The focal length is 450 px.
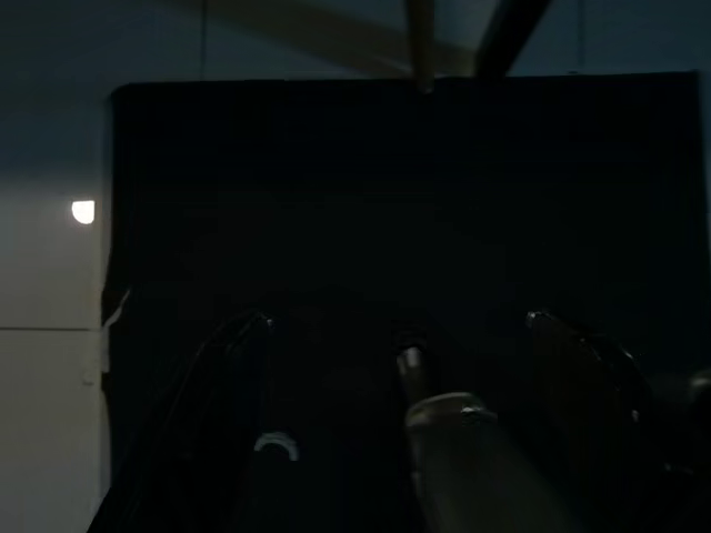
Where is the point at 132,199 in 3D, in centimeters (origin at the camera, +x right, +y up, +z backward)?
(-34.1, 9.8, -66.3)

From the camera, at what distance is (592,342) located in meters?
0.087

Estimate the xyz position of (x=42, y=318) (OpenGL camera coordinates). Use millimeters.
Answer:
(-467, -77, -649)

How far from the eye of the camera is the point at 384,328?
63.6 centimetres

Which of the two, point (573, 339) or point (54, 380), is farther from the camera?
point (54, 380)

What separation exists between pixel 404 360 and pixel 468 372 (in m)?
0.091

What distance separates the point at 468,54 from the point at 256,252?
435 millimetres

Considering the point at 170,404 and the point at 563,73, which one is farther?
the point at 563,73

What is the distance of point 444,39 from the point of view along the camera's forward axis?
26.77 inches

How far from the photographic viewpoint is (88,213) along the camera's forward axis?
66.3 centimetres

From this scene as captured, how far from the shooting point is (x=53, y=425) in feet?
2.084

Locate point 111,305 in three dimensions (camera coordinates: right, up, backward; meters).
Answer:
(-0.365, -0.059, -0.648)

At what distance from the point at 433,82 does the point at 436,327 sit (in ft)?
1.185

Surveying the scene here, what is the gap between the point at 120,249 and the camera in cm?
65.6

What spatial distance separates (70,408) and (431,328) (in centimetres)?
52.9

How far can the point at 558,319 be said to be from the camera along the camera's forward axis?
0.100 metres

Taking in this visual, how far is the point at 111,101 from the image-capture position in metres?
0.679

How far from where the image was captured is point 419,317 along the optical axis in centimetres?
63.8

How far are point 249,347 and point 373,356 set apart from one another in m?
0.553

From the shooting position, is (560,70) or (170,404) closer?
(170,404)

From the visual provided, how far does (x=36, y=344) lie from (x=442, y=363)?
587 millimetres
